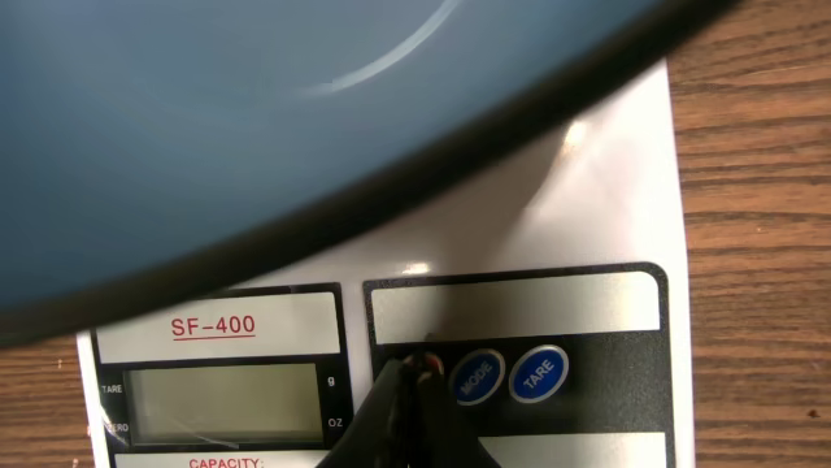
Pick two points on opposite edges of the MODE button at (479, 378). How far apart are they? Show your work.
Actual size ≈ 1.1 cm
Edge pixels: (468, 355), (489, 397)
Apparent size = sqrt((489 - 468)^2 + (397 - 355)^2) = 47 px
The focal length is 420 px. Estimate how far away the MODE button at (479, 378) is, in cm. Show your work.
Distance = focal length * actual size / apparent size = 420 * 1.1 / 47 = 9.8 cm
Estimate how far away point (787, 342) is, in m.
0.108
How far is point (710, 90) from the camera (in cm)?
11.3
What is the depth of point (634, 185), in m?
0.093
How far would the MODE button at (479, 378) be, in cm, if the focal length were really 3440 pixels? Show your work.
Distance = focal length * actual size / apparent size = 3440 * 1.1 / 47 = 80.5 cm
